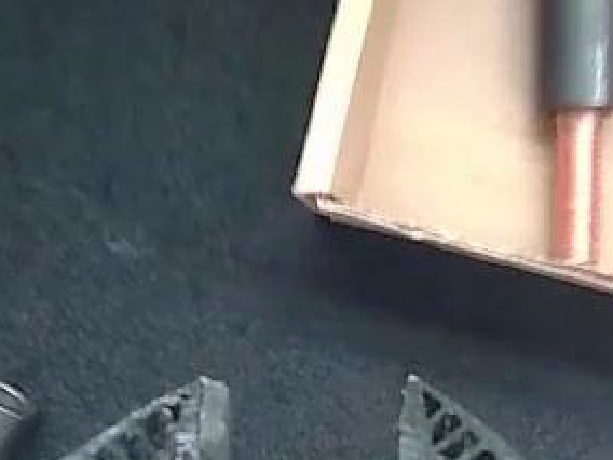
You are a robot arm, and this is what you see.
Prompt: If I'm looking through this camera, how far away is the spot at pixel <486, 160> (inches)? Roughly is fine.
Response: 8 inches.

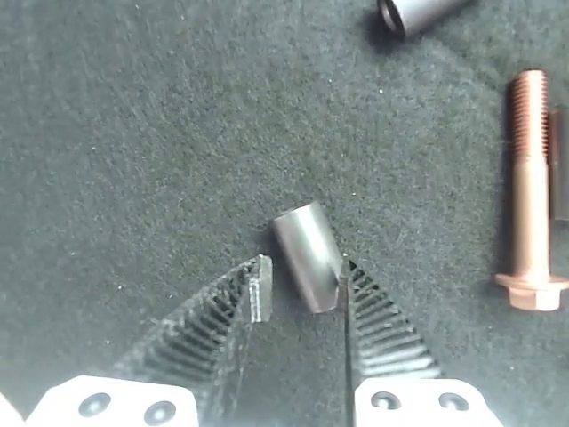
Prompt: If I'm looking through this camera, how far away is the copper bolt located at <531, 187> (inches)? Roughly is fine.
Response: 6 inches.

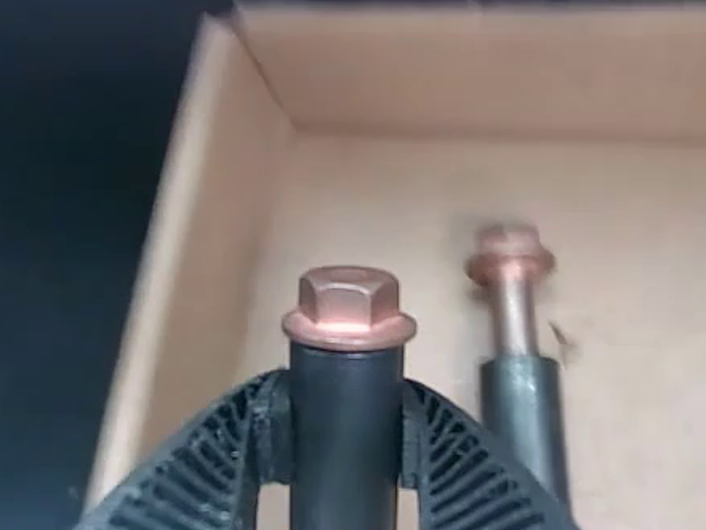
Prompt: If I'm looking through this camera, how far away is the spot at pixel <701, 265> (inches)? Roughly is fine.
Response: 7 inches.

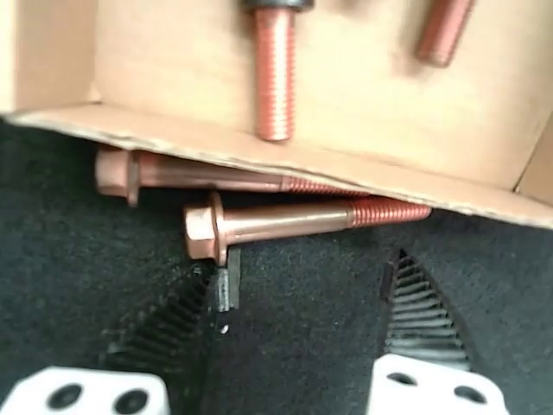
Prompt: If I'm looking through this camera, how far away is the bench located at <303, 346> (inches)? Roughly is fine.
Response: 6 inches.

